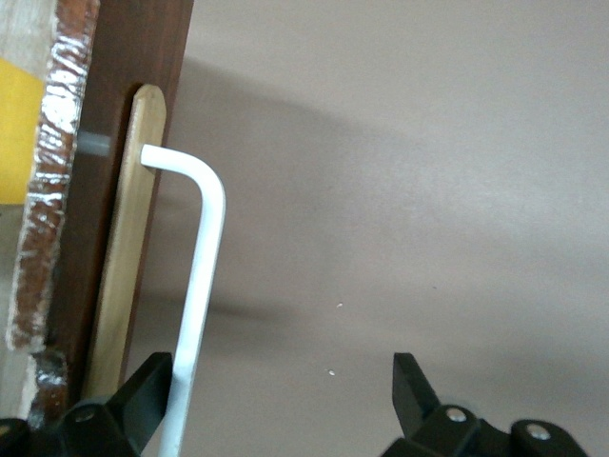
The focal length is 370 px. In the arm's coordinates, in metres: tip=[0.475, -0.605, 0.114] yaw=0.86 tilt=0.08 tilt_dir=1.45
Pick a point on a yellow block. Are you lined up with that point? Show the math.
Yellow block: pixel (22, 89)
Spot straight below the gripper: (283, 306)
Offset right in the picture ≈ -0.108 m
Offset up in the picture ≈ 0.124 m
Picture right, in the arm's axes = (cos(yaw), sin(yaw)) = (cos(0.86), sin(0.86)) = (0.652, 0.758)
Picture up, in the arm's axes = (-sin(yaw), cos(yaw)) = (-0.758, 0.652)
Move = offset right · picture right + offset up · picture up = -0.108 · (0.652, 0.758) + 0.124 · (-0.758, 0.652) = (-0.164, -0.001) m
New position = tip + move = (0.475, -0.605) + (-0.164, -0.001) = (0.311, -0.606) m
Length of the move = √((-0.164)² + (-0.001)²) = 0.164 m
Lined up (within 0.02 m)? 0.164 ≥ 0.02, so no
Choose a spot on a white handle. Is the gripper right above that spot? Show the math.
White handle: pixel (159, 157)
Spot straight below the gripper: (283, 306)
Offset right in the picture ≈ -0.043 m
Offset up in the picture ≈ 0.091 m
Picture right, in the arm's axes = (cos(yaw), sin(yaw)) = (cos(0.86), sin(0.86)) = (0.652, 0.758)
Picture up, in the arm's axes = (-sin(yaw), cos(yaw)) = (-0.758, 0.652)
Move = offset right · picture right + offset up · picture up = -0.043 · (0.652, 0.758) + 0.091 · (-0.758, 0.652) = (-0.097, 0.027) m
New position = tip + move = (0.475, -0.605) + (-0.097, 0.027) = (0.378, -0.578) m
Length of the move = √((-0.097)² + 0.027²) = 0.101 m
Lined up (within 0.02 m)? 0.101 ≥ 0.02, so no
